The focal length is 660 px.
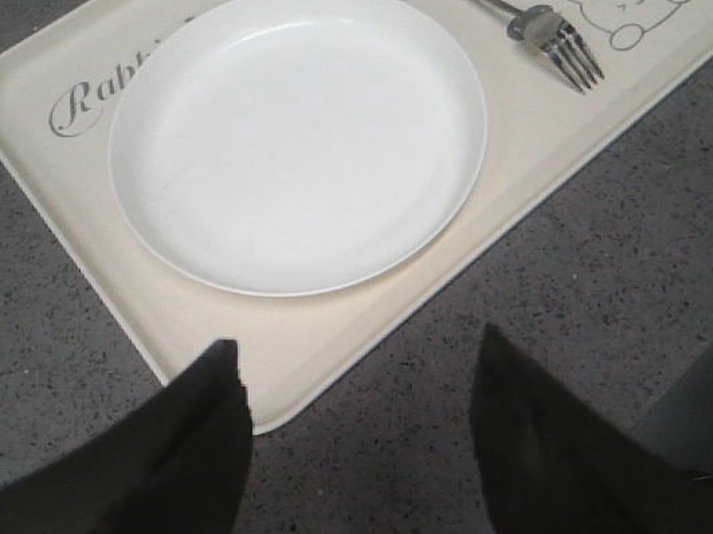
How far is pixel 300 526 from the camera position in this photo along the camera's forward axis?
0.854 feet

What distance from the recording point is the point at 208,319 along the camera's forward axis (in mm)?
301

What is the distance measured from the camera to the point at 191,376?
3.90 inches

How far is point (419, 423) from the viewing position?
0.27 metres

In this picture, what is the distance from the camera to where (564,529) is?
0.276 ft

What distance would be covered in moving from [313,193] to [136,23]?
6.53 inches

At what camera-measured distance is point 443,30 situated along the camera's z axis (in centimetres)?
33.5

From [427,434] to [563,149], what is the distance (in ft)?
0.50

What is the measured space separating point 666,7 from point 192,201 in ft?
0.89

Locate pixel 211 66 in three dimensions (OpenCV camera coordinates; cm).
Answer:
(-7.9, -11.0, 35.8)

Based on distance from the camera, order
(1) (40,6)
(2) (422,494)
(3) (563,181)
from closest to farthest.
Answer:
(2) (422,494) < (3) (563,181) < (1) (40,6)

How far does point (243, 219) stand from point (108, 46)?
5.91 inches

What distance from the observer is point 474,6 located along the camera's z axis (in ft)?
1.20

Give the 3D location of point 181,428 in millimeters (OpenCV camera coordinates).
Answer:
(-22, 21, 86)

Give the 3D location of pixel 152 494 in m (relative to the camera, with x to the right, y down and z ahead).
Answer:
(-0.023, 0.025, 0.076)

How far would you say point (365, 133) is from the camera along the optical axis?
333 mm

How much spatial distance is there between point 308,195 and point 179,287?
0.245 feet

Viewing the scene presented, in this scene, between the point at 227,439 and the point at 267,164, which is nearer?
the point at 227,439

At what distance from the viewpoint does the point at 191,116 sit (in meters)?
0.35

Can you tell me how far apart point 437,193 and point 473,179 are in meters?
0.02

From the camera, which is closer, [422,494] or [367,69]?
[422,494]

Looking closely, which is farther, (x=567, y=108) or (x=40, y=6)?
(x=40, y=6)

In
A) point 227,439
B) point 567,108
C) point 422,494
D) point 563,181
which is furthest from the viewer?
point 567,108
